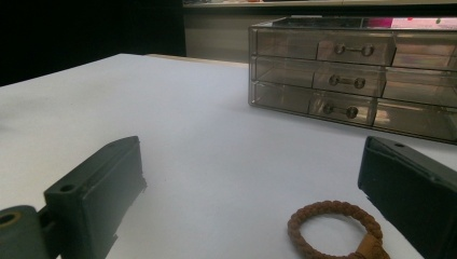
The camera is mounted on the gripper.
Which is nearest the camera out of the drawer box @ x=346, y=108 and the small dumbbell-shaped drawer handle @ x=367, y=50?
the small dumbbell-shaped drawer handle
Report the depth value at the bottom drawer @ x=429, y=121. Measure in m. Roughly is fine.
0.23 meters
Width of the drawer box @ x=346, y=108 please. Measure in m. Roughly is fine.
0.03 meters
